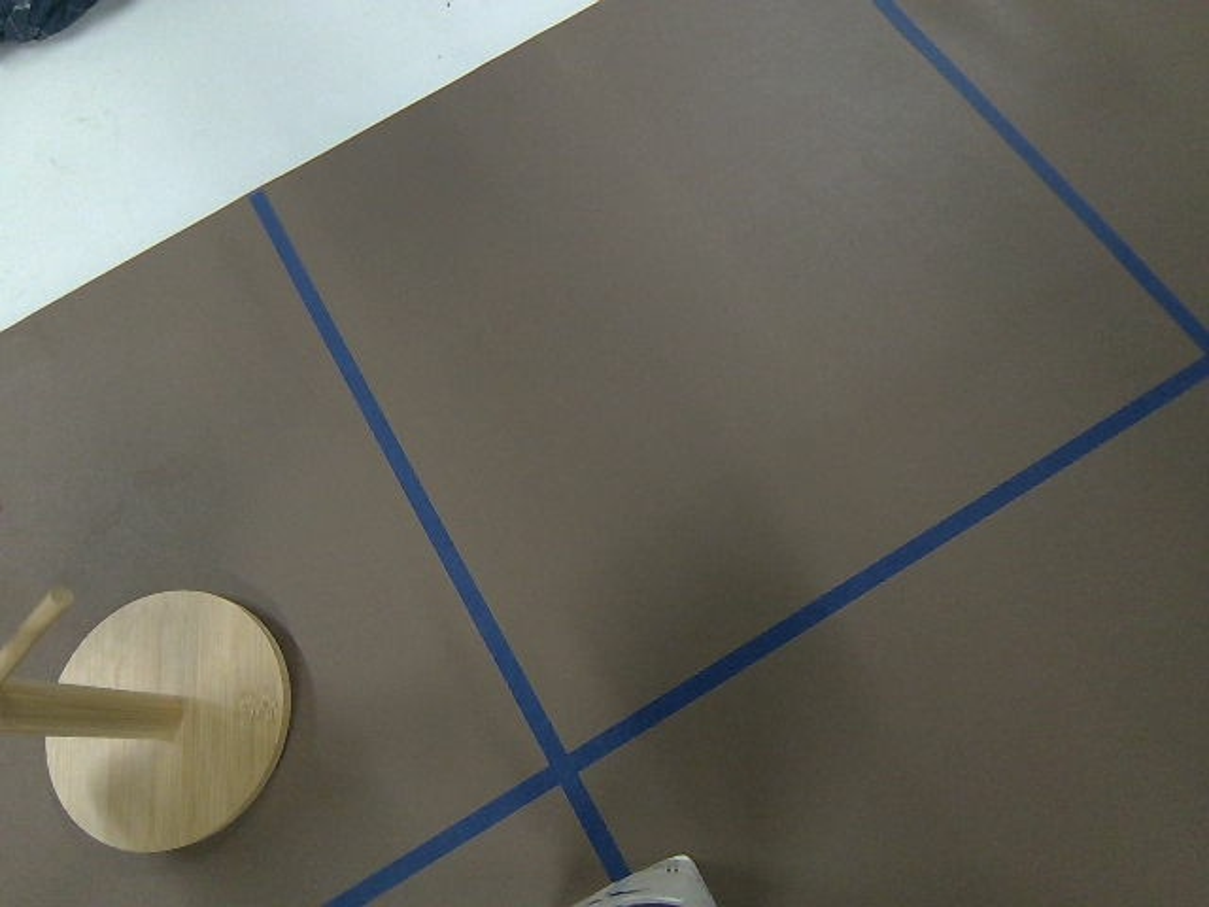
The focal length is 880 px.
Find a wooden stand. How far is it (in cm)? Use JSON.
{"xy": [165, 718], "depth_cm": 43.1}
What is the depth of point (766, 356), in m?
0.482
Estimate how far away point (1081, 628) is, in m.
0.421
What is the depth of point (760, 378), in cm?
47.9
